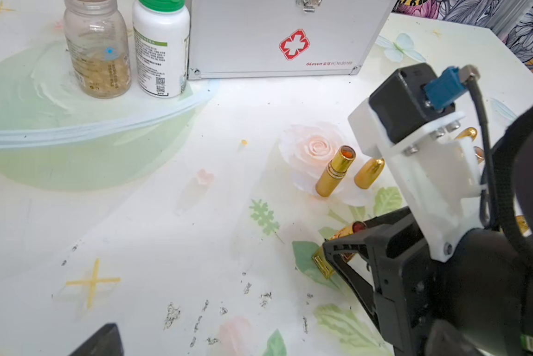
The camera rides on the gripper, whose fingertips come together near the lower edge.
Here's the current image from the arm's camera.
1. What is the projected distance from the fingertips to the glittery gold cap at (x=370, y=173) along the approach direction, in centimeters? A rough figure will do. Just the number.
23
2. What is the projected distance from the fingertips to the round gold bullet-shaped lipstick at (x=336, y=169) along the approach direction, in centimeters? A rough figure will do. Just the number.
20
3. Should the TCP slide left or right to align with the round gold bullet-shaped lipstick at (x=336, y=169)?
right
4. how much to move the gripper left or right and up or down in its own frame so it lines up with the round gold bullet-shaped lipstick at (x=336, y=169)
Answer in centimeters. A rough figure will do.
5 right; 5 down
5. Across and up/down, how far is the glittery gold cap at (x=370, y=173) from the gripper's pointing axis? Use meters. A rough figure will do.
0.10 right; 0.07 down
